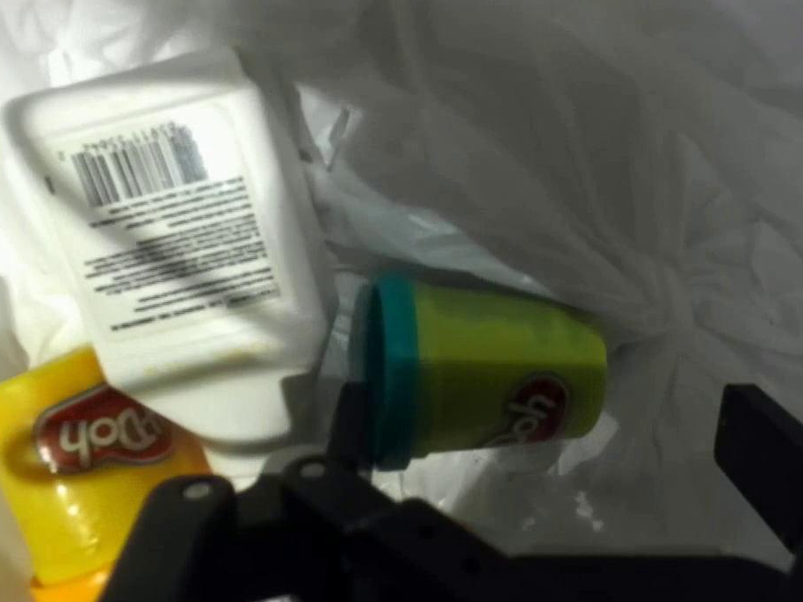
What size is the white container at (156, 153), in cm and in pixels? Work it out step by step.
Real size ≈ 9.2 cm
Edges: (121, 73), (278, 448)
Apparent size = √((278 − 121)² + (448 − 73)²) = 407 px
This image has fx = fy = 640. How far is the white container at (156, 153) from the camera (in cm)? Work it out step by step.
Depth = focal length × real size / apparent size = 640 × 9.2 / 407 = 14.5 cm
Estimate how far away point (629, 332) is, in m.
0.179
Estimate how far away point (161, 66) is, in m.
0.133
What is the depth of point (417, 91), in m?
0.158
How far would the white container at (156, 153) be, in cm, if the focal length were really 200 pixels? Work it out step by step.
Depth = focal length × real size / apparent size = 200 × 9.2 / 407 = 4.5 cm
